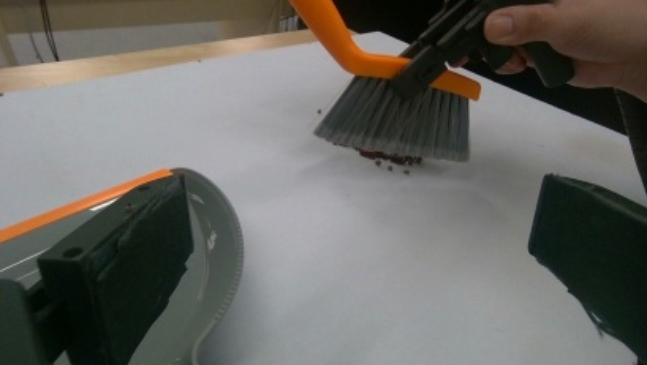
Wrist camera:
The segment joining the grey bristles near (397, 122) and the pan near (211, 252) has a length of 7 in.
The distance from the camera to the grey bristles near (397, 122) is 11 in.
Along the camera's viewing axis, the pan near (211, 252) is 8 in out.
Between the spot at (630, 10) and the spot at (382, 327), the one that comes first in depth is the spot at (382, 327).
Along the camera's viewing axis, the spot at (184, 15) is 57 in out.
